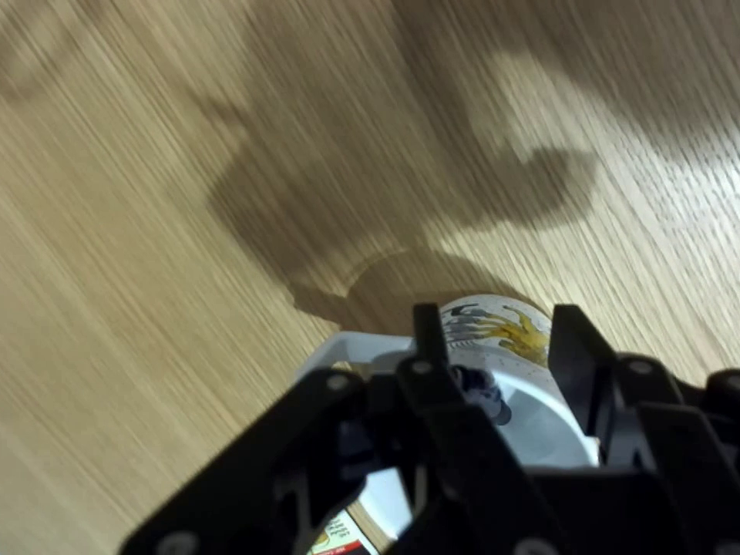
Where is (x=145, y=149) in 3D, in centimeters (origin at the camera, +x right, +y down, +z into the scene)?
(-11.5, -6.6, 29.6)

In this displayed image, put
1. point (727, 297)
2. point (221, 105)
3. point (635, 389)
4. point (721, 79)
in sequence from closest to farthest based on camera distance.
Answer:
1. point (635, 389)
2. point (721, 79)
3. point (727, 297)
4. point (221, 105)

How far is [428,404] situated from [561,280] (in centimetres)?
17.0

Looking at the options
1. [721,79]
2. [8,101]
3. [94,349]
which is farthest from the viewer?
[94,349]

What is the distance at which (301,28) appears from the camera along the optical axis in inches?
9.89

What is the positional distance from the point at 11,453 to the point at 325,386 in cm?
40.6

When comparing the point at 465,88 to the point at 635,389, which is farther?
the point at 465,88

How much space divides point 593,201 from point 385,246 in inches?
3.82

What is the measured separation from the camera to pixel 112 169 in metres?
0.307

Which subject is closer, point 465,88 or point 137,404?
point 465,88

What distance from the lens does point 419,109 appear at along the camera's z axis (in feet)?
0.816

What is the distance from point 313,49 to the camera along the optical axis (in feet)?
0.830

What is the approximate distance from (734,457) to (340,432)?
82mm

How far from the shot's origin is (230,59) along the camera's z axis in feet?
0.872

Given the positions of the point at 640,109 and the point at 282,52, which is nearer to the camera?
the point at 640,109

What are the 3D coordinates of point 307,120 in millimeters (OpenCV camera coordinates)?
(-29, -73, 265)

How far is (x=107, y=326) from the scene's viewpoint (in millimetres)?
349

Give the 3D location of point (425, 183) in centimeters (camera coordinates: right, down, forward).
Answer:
(2.6, -4.4, 26.0)

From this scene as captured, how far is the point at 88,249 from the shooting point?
1.085ft

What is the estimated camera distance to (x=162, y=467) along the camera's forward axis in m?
0.380

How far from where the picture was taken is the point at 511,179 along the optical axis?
248mm

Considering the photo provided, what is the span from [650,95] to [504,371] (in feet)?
0.414

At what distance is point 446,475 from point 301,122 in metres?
0.212
